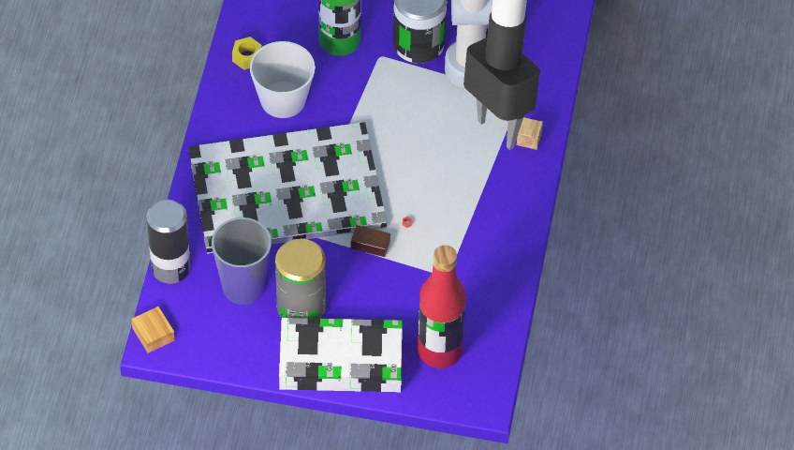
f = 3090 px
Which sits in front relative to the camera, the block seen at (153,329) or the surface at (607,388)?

The block seen at (153,329)

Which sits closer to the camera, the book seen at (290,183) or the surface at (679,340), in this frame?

The book seen at (290,183)

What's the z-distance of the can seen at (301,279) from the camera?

4.05 m

